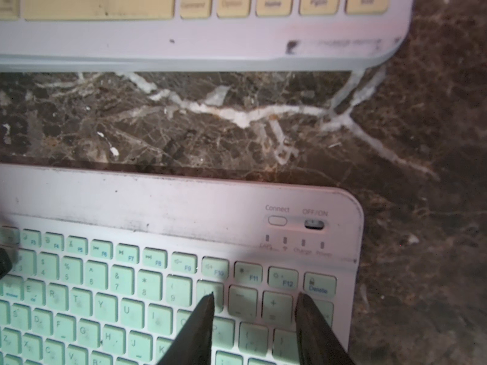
### Along the gripper's forward direction, how far do the fingertips have left to the yellow keypad at pixel <185, 31>? A rough figure will do.
Moving straight along its axis, the tool tip reaches the level of the yellow keypad at pixel <185, 31> after 5 cm.

### Identify whether the yellow keypad at pixel <185, 31> is left or right of the gripper in the image.
The side of the gripper that the yellow keypad at pixel <185, 31> is on is the left.

### Is it an upward or downward move in the gripper's image to point at the yellow keypad at pixel <185, 31>?
As shown by the wrist cam, the gripper reaches the yellow keypad at pixel <185, 31> in aim by moving up.

